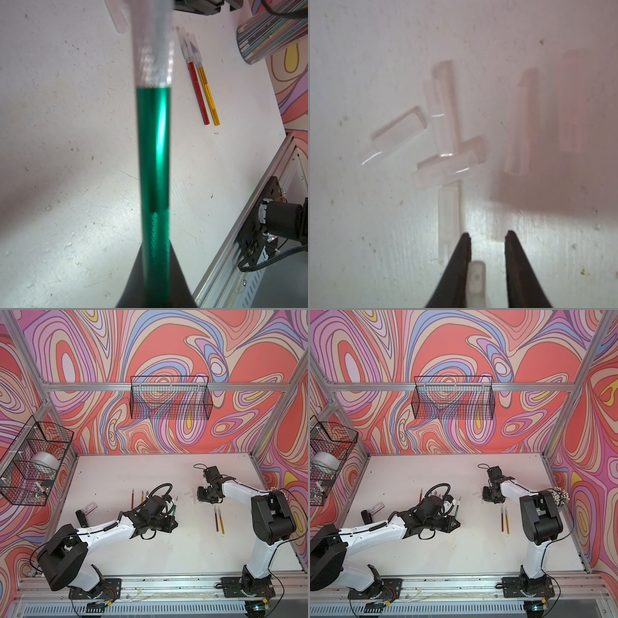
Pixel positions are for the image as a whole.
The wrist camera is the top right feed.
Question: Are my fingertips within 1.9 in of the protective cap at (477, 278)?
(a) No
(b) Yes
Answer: b

